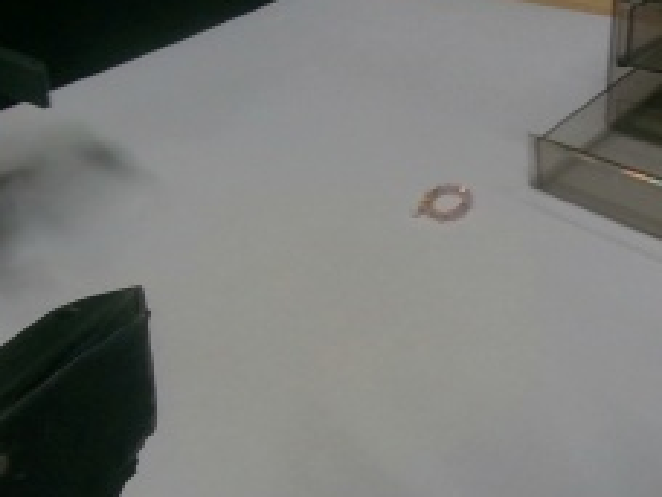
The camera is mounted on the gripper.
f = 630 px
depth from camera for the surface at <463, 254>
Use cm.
Somewhere near 28.3 cm.
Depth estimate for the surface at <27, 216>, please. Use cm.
The depth is 40.2 cm.
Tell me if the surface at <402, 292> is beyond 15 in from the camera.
no
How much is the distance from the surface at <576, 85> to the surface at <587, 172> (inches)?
approx 5.3 in
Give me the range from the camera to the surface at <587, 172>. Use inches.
It's 10.8 in away.
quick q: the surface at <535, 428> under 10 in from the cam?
yes
